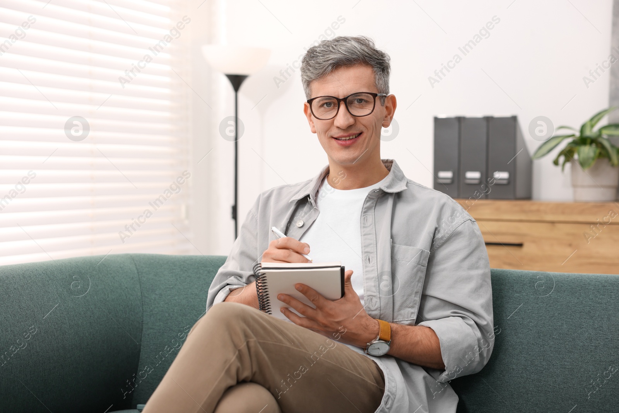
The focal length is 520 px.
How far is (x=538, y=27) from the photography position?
261 cm

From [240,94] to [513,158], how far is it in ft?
6.15

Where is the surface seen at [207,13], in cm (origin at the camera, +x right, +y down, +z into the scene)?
(-68, -127, 343)

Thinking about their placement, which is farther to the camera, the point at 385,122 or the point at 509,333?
the point at 385,122

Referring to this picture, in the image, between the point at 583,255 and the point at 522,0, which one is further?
the point at 522,0

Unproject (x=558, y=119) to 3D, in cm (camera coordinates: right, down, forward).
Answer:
(124, -44, 260)

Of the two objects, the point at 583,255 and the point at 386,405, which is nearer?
the point at 386,405

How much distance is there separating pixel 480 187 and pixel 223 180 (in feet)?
5.87

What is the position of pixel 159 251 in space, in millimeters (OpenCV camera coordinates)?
(-892, 268, 3082)

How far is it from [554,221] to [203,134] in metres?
2.18

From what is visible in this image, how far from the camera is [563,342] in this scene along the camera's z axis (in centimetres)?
125

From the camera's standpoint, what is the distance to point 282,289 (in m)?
1.18

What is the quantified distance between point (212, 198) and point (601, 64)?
2386 millimetres

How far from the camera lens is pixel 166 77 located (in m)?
3.13

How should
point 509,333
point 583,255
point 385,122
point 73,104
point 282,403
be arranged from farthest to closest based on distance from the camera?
1. point 73,104
2. point 583,255
3. point 385,122
4. point 509,333
5. point 282,403

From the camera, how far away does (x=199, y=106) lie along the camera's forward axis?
3.38m

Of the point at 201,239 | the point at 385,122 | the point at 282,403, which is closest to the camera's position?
the point at 282,403

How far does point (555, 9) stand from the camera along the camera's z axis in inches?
101

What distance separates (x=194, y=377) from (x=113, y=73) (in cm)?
222

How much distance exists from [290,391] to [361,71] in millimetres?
864

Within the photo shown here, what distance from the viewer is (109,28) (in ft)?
9.07

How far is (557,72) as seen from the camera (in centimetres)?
259

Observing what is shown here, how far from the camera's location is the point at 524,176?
2494mm
